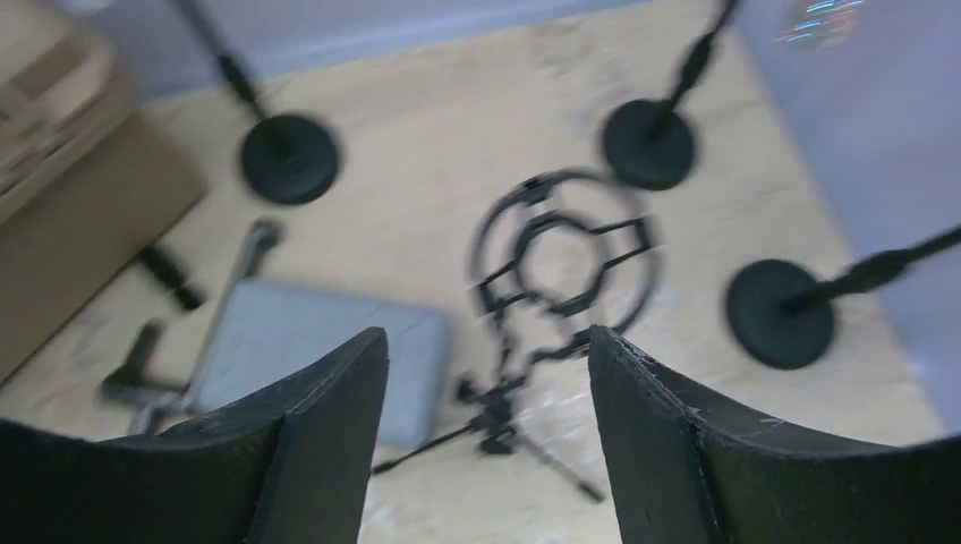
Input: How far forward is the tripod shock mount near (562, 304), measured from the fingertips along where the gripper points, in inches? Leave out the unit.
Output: 3.3
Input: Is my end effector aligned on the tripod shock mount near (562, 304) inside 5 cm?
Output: No.
